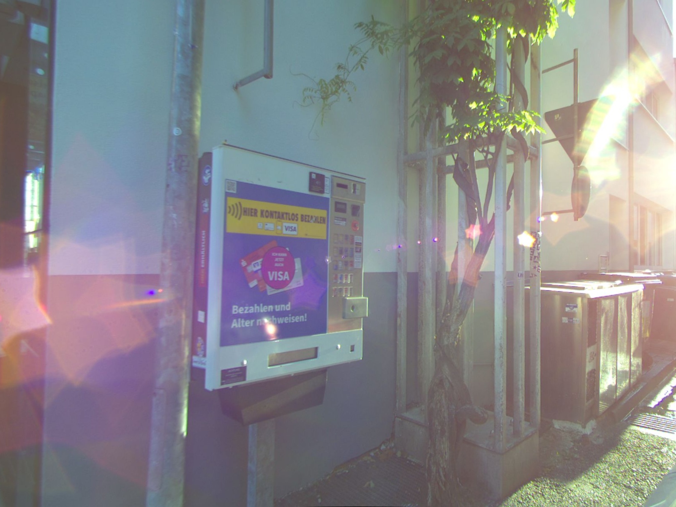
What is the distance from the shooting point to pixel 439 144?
3.18 m

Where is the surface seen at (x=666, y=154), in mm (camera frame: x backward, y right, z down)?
(-10530, 8596, -2475)

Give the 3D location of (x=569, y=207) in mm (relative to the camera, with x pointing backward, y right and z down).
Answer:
(-4940, 2798, -540)

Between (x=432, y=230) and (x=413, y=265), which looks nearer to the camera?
(x=432, y=230)

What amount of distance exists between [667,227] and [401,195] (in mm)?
12046

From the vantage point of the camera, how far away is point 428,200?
3.70 meters

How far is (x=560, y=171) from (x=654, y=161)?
235 inches

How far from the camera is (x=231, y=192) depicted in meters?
1.83

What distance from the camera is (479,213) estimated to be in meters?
2.82

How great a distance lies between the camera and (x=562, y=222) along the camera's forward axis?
5.70 m

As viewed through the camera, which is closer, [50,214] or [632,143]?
[50,214]

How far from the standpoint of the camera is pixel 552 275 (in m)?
5.47

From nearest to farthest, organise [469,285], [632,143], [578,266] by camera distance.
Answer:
[469,285], [578,266], [632,143]

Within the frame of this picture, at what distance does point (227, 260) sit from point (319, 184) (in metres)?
0.65

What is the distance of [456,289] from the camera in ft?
12.8

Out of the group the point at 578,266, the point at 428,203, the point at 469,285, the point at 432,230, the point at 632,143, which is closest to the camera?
the point at 432,230

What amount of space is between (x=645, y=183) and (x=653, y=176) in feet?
3.02

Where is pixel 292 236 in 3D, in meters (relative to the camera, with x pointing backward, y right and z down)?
(-2.12, -0.23, -0.08)

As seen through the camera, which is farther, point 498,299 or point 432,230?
point 498,299

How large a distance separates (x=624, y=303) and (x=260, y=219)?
4.32 meters

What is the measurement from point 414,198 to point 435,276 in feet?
2.45

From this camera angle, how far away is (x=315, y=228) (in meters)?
2.20

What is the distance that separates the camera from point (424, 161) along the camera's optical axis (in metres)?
3.28
